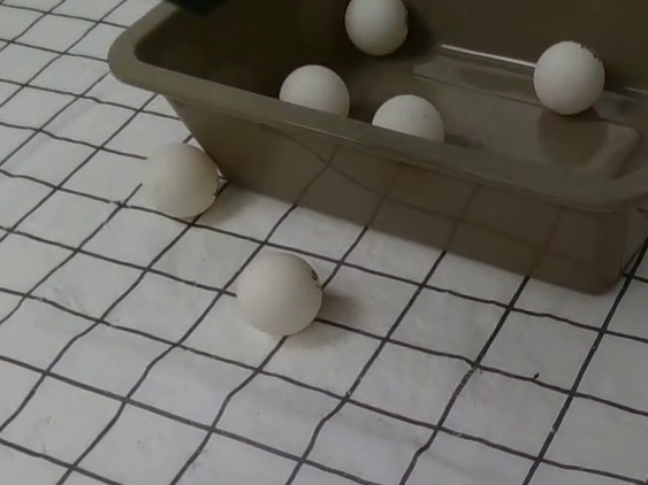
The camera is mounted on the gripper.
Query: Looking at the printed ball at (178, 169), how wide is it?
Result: 3.9 cm.
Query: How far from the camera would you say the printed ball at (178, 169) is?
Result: 57.2 cm.
